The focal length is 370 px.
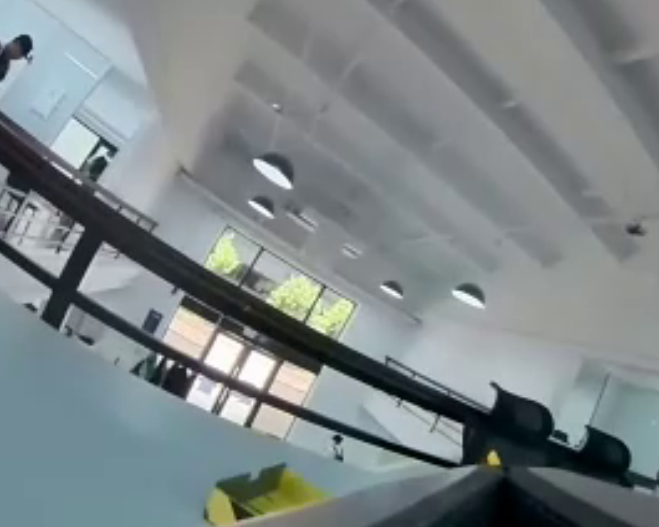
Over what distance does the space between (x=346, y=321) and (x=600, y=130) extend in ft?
19.469

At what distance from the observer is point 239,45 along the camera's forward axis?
514.0 centimetres

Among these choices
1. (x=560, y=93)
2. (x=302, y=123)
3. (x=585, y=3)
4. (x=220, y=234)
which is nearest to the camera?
(x=585, y=3)

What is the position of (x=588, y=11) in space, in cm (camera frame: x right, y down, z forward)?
(160.4, -188.2, 196.3)

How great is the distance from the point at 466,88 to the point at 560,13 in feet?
4.618

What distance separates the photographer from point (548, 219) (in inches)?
174.51

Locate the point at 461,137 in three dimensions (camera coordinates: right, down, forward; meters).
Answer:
(1.479, -1.550, 4.267)

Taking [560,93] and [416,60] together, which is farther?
[416,60]

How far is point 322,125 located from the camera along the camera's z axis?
5.656 metres

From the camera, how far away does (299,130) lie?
18.984 ft

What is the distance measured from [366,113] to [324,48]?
93.2 cm

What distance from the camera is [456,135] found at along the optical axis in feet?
14.085

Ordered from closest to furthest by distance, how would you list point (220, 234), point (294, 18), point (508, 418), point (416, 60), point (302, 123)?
1. point (508, 418)
2. point (416, 60)
3. point (294, 18)
4. point (302, 123)
5. point (220, 234)

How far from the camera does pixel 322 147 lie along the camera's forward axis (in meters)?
5.762

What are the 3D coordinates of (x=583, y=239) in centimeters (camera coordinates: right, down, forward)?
(333.2, -38.5, 426.8)

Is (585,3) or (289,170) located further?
(289,170)

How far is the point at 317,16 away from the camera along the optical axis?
4.072 metres

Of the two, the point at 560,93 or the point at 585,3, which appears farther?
the point at 560,93

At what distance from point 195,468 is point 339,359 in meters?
0.588

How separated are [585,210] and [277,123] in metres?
4.785

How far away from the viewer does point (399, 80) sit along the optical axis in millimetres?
4150

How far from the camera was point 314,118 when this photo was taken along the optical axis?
5.504 metres

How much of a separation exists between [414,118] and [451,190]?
3.884ft
